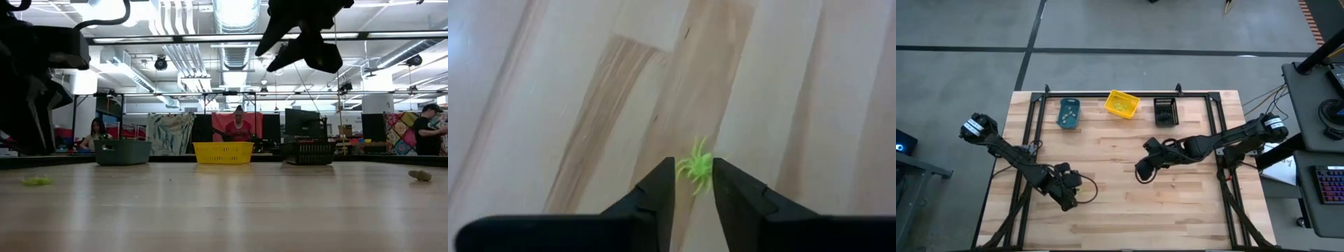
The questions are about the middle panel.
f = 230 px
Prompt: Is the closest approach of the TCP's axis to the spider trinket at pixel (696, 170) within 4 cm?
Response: yes

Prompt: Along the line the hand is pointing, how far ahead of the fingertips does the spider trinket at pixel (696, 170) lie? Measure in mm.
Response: Around 26 mm to go.

